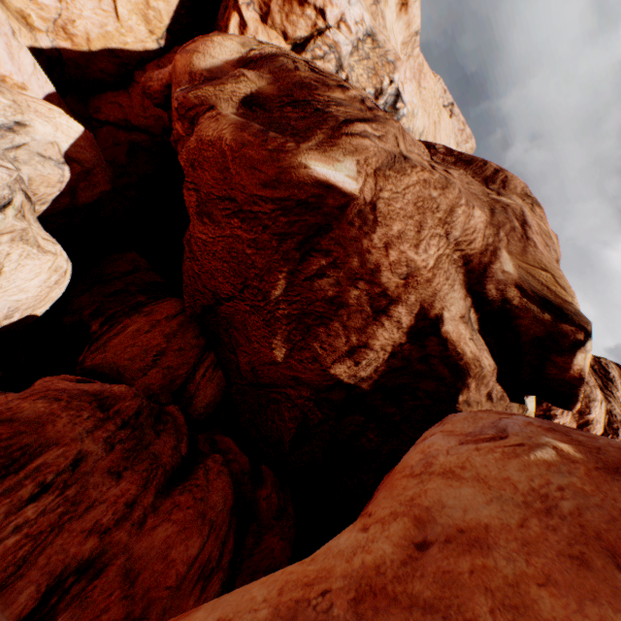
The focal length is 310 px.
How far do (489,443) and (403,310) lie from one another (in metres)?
4.47

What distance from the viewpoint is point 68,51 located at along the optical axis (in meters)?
19.5

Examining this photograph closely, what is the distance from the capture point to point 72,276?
52.0 feet

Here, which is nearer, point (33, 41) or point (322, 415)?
point (322, 415)

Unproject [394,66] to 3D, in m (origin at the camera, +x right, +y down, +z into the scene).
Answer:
(6.74, -19.60, 24.94)

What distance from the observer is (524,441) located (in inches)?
232

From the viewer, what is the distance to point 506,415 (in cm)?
737

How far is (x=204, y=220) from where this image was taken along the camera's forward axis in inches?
417

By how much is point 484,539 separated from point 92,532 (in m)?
6.63

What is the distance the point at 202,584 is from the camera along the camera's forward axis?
6.36m

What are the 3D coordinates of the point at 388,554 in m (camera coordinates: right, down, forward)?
(1.02, 3.20, 4.07)

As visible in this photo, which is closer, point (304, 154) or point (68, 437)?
point (68, 437)

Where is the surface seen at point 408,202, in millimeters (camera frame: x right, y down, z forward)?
(2892, -3177, 9117)

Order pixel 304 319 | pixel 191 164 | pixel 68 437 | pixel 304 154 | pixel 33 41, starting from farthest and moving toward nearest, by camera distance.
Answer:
pixel 33 41
pixel 191 164
pixel 304 319
pixel 304 154
pixel 68 437

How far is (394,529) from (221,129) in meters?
11.2

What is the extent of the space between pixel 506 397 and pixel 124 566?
12655 mm

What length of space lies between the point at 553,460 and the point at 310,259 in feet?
23.2

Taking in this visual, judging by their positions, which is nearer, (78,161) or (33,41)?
(78,161)

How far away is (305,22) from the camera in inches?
850

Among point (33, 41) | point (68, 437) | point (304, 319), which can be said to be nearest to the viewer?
point (68, 437)

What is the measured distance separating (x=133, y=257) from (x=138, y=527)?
48.3 feet

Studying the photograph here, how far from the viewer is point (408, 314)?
9.63 meters

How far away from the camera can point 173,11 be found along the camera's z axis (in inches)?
853
